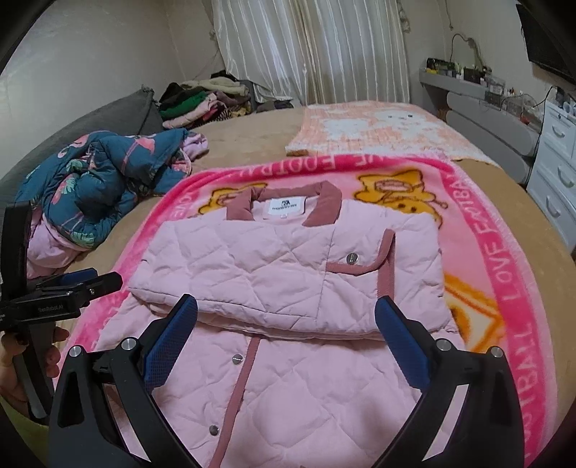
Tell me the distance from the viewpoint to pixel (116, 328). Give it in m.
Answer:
In this image, the depth of pixel (116, 328) is roughly 0.277 meters.
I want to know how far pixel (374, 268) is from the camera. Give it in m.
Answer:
The range from the camera to pixel (374, 268) is 0.233 meters.
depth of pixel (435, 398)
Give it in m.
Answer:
From the lens, pixel (435, 398) is about 0.041 meters away.
